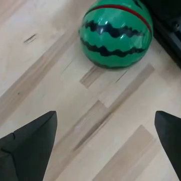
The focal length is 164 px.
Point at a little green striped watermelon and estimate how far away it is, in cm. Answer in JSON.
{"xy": [116, 34], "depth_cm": 11.7}
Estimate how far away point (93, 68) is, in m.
0.174
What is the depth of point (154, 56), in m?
0.189
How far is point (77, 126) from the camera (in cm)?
17.4
